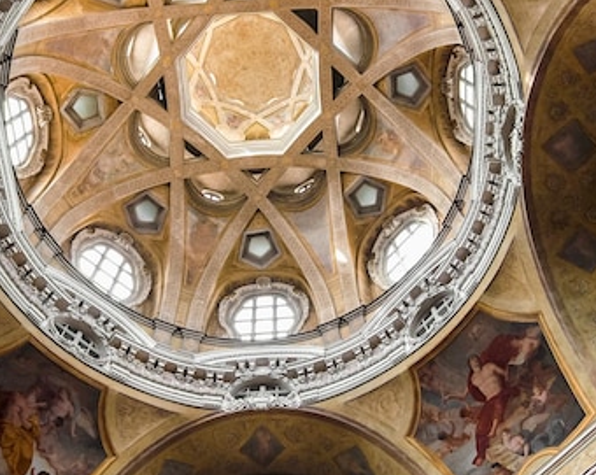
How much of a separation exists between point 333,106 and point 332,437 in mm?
9626

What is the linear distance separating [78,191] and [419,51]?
920 centimetres

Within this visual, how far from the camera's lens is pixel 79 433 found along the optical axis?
65.8 ft

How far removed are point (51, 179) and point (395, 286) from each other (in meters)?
8.95

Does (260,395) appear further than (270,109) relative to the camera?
No

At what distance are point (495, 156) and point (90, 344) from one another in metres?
8.87

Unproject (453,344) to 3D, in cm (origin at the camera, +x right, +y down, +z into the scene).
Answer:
(301, 208, 1972)

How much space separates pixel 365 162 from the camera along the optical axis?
2649cm

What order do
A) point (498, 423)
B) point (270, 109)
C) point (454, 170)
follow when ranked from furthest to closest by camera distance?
point (270, 109) > point (454, 170) > point (498, 423)

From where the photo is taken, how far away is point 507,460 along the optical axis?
18.5 m

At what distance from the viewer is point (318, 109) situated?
2733 centimetres

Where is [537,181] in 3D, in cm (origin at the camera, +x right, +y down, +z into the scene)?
(440, -104, 1860)

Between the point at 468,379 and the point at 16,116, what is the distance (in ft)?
39.4

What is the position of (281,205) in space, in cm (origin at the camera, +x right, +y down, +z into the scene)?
(-46, -86, 2726)

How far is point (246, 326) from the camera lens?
24966mm

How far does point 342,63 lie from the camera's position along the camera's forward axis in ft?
85.6

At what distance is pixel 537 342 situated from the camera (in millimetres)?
18833

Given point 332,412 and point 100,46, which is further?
point 100,46

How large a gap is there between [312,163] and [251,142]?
83.1 inches

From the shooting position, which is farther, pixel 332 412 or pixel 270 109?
pixel 270 109

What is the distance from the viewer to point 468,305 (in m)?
19.3

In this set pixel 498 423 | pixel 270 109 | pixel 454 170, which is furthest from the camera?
pixel 270 109

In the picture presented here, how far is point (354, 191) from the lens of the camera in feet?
87.5
